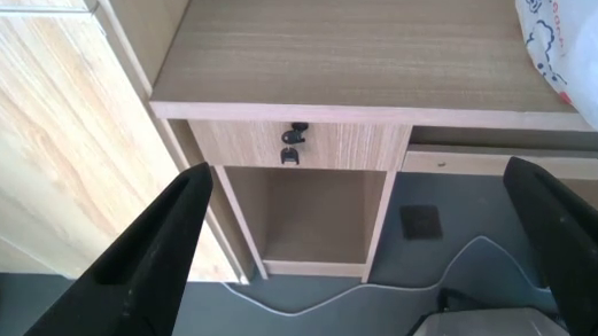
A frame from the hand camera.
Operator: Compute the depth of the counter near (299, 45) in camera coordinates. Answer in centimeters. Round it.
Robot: Approx. 51 centimetres.
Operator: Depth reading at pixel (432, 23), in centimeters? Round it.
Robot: Approx. 53 centimetres.
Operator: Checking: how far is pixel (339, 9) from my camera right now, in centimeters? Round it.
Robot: Approx. 55 centimetres.
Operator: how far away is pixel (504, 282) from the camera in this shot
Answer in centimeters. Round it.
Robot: Approx. 99 centimetres.
